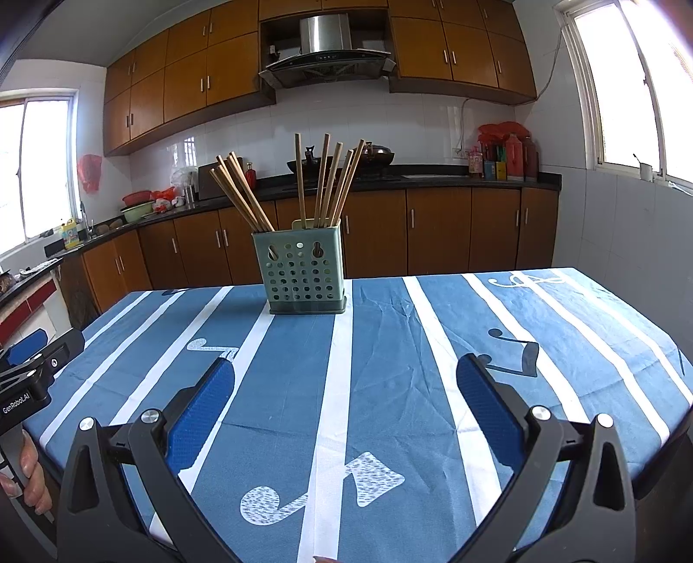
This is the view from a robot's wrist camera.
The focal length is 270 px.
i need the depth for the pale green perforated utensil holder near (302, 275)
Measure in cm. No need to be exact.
41 cm.

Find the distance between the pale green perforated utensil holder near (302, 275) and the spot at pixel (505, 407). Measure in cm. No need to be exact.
36 cm.

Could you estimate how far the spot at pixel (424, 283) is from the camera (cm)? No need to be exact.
51 cm.

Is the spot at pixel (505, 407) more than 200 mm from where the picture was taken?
No.

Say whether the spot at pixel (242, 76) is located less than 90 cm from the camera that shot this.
No.

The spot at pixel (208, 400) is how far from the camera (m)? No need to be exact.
0.09 m.

